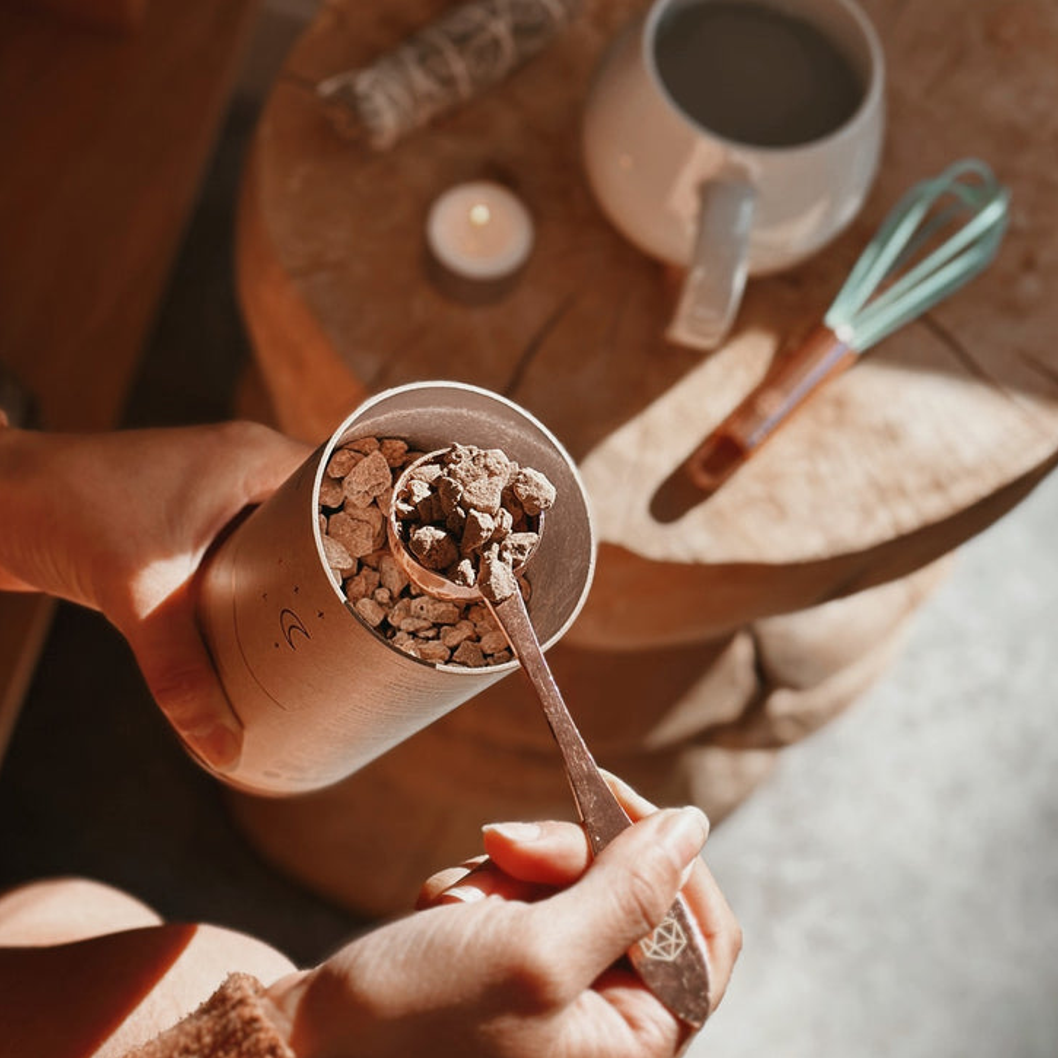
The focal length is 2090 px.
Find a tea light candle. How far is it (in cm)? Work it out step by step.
Pixel: (480, 235)
Endpoints: (453, 187), (505, 286)
Apparent size = √((505 − 453)² + (286 − 187)²) = 112 px
True size ≈ 3.8 cm
Distance = focal length × true size / apparent size = 2090 × 3.8 / 112 = 70.9 cm
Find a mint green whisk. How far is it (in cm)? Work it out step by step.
Pixel: (871, 301)
Endpoints: (695, 483), (994, 178)
Apparent size = √((994 − 695)² + (483 − 178)²) = 427 px
True size ≈ 14.9 cm
Distance = focal length × true size / apparent size = 2090 × 14.9 / 427 = 72.9 cm
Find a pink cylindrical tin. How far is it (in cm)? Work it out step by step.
Pixel: (313, 625)
Endpoints: (222, 778), (534, 419)
Apparent size = √((534 − 222)² + (778 − 419)²) = 476 px
True size ≈ 11.8 cm
Distance = focal length × true size / apparent size = 2090 × 11.8 / 476 = 51.8 cm
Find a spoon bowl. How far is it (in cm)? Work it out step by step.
Pixel: (418, 566)
Endpoints: (390, 498), (485, 599)
Apparent size = √((485 − 390)² + (599 − 498)²) = 139 px
True size ≈ 3.3 cm
Distance = focal length × true size / apparent size = 2090 × 3.3 / 139 = 49.6 cm
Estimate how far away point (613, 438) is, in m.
0.702
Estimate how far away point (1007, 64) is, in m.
0.789
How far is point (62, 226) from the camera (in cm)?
84.0
